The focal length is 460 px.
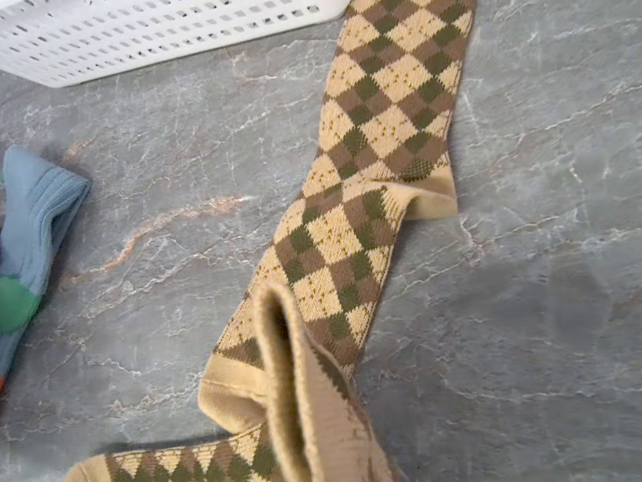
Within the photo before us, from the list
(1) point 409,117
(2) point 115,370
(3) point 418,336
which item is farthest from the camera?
(2) point 115,370

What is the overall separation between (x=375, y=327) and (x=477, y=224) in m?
0.07

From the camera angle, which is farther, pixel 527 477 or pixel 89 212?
pixel 89 212

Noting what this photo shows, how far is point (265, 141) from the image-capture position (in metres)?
0.29

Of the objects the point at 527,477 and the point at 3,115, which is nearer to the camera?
the point at 527,477

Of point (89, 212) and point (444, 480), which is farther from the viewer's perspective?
point (89, 212)

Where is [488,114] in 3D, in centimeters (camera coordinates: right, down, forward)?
(8.5, -5.8, 23.7)

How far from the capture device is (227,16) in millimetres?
291

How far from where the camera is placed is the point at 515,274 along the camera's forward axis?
205mm

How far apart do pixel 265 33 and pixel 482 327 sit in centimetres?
22.2

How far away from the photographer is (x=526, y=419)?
0.18 metres

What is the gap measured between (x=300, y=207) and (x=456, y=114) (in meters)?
0.09

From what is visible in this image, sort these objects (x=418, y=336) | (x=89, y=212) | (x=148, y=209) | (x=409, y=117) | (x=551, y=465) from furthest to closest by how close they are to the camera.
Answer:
1. (x=89, y=212)
2. (x=148, y=209)
3. (x=409, y=117)
4. (x=418, y=336)
5. (x=551, y=465)

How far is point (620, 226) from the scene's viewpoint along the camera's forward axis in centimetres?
19.4

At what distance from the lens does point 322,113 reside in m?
0.28

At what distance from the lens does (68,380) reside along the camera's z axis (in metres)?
0.30

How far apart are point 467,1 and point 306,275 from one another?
0.16 meters

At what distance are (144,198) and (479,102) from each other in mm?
222

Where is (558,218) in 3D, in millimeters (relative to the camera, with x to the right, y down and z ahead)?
(107, -9, 206)

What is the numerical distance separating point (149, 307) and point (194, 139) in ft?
0.36

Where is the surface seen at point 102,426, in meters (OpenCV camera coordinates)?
(-0.134, 0.106, 0.276)

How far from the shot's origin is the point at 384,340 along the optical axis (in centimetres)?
22.0

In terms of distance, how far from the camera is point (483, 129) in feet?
0.77
